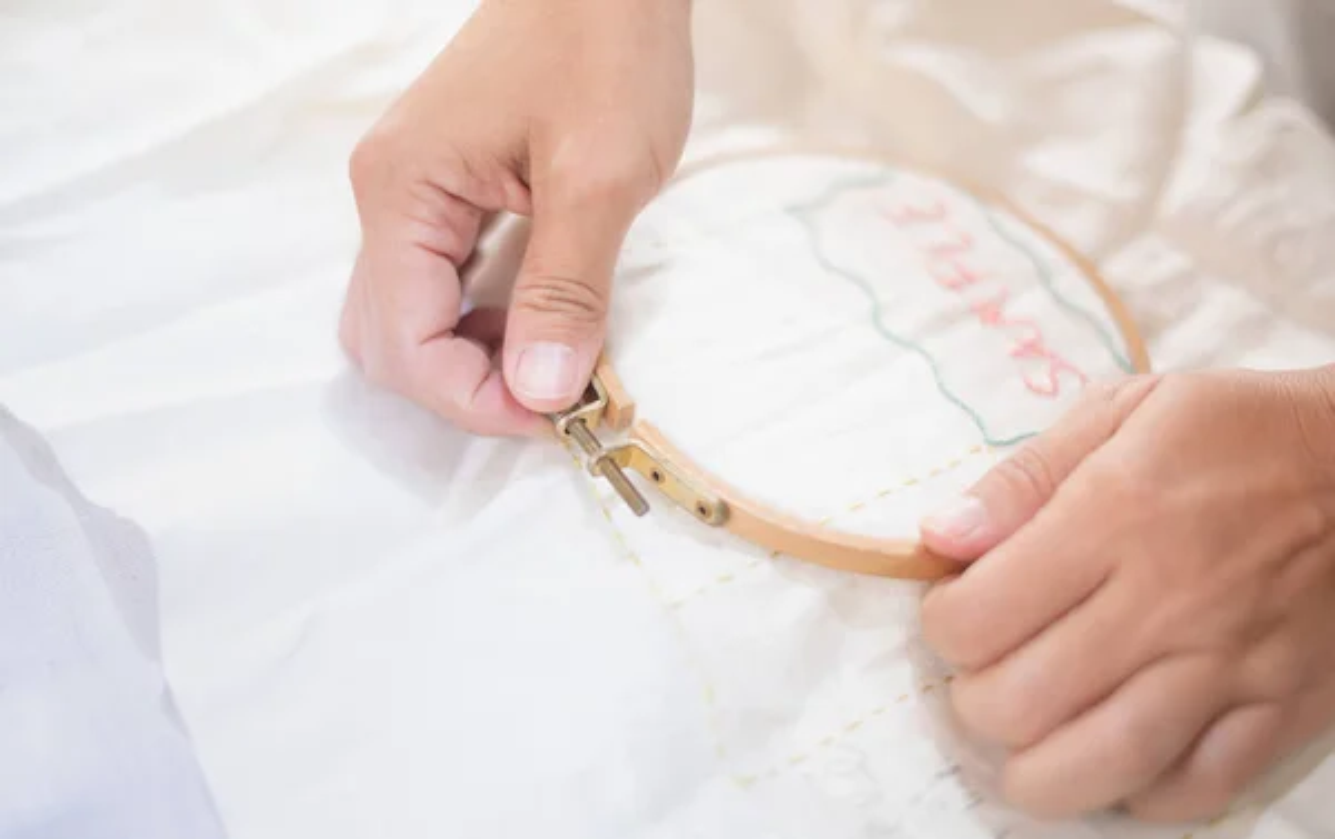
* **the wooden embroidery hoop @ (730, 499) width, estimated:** 113 millimetres
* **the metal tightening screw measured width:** 4 millimetres
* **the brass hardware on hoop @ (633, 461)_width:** 12 millimetres
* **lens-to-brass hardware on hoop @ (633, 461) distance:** 398 millimetres
